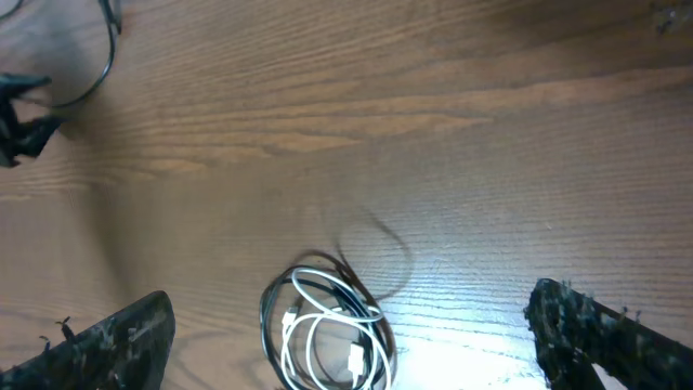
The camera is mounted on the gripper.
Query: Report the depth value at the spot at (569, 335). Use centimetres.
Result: about 8 cm
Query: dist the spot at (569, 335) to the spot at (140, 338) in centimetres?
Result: about 10 cm
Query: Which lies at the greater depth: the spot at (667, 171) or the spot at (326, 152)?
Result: the spot at (326, 152)
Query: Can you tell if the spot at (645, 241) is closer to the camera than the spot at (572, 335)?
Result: no
